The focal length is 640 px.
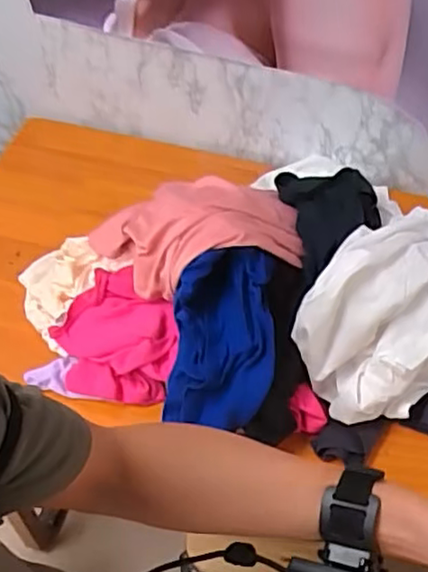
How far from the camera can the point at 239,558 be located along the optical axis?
17.64 inches

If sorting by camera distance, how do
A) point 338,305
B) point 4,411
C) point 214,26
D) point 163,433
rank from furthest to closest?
1. point 214,26
2. point 338,305
3. point 163,433
4. point 4,411

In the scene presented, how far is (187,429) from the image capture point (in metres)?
0.438

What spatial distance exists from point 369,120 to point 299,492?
0.704 m

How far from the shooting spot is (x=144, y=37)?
40.23 inches

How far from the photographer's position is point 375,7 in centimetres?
87.1

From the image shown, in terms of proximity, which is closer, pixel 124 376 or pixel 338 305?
pixel 338 305

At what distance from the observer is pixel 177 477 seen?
41.5 cm

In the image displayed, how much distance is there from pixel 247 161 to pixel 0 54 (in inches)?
17.80

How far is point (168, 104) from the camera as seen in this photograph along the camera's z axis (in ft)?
3.577

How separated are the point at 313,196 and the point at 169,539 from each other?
60.8 cm

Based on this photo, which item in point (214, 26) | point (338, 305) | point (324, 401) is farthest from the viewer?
point (214, 26)

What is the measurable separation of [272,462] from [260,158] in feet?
2.491

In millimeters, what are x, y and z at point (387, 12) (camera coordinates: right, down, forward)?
(227, -347, 872)

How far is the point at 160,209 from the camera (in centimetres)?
84.3

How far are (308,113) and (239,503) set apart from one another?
72.8cm

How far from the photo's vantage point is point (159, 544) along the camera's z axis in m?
1.029

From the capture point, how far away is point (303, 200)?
2.814ft

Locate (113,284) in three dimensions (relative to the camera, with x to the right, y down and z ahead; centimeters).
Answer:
(-13.3, 0.2, 87.3)

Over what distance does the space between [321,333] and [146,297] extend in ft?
0.786

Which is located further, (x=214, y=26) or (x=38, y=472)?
(x=214, y=26)

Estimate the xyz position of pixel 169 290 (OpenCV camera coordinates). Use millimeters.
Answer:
(-53, 8, 800)

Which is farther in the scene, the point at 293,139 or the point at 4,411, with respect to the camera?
the point at 293,139
